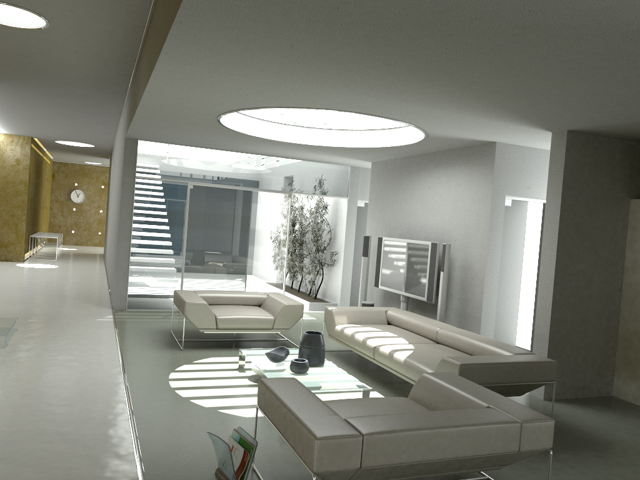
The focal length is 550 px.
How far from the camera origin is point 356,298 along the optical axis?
1053 cm

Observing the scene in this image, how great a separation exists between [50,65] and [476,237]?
5.67 meters

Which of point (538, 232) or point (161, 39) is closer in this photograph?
point (161, 39)

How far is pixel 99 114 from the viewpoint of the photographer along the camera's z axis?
33.7 ft

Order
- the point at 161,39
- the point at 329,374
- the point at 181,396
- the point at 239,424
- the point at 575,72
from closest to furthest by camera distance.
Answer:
the point at 575,72
the point at 161,39
the point at 239,424
the point at 181,396
the point at 329,374

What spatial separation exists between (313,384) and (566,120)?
3.30 m

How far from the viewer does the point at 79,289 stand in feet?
34.8

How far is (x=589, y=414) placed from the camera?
5.21 meters

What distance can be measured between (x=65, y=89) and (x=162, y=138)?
62.6 inches

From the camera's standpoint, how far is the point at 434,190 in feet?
24.8

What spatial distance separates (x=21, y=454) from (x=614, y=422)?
15.8 feet

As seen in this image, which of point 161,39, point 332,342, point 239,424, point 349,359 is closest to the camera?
point 161,39

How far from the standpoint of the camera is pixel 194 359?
6096 millimetres

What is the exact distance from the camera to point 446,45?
3.31 metres

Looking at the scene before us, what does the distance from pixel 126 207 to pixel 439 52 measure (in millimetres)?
6514

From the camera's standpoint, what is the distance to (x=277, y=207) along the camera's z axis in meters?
9.60

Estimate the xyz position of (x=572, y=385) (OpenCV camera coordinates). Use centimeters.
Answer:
(259, 149, 568)

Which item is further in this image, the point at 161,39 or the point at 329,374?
the point at 329,374

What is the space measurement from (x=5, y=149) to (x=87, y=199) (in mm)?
8233

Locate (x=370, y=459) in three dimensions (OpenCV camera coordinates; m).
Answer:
(0.25, 1.07, 2.71)

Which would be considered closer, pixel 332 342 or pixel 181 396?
pixel 181 396

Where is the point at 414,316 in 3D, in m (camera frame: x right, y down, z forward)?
(1.12, 0.90, 6.54)

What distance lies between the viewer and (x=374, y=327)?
6474mm
